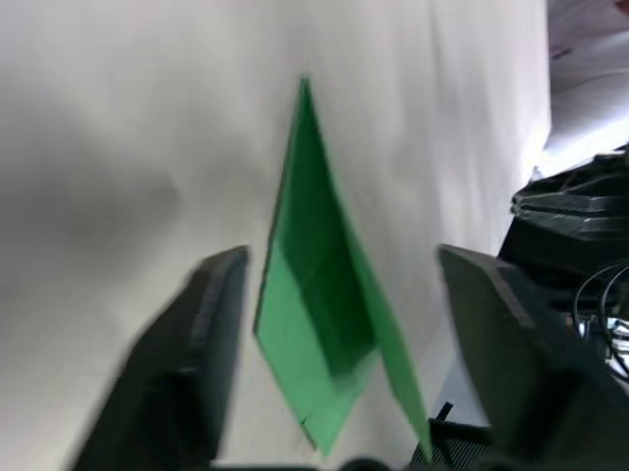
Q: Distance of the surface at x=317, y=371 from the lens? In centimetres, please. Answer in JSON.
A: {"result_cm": 16.3}
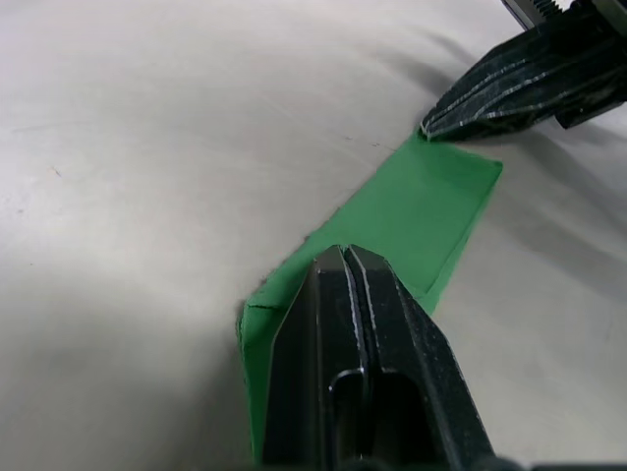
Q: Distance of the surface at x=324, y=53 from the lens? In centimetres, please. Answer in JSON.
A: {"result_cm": 16.7}
